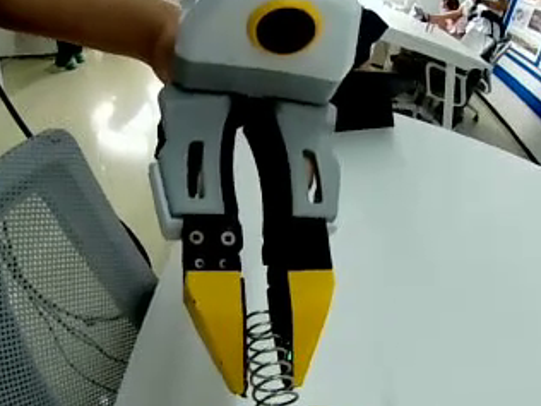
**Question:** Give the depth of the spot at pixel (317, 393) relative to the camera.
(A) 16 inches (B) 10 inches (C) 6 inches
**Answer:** B

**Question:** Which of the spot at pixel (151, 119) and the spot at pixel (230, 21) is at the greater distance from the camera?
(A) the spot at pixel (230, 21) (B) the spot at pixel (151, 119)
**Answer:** B

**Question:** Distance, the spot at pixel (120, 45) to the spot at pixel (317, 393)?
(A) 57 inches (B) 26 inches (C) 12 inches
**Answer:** C

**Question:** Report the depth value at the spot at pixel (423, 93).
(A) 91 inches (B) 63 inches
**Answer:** A

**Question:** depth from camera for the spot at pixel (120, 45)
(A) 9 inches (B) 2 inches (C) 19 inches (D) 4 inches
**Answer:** A

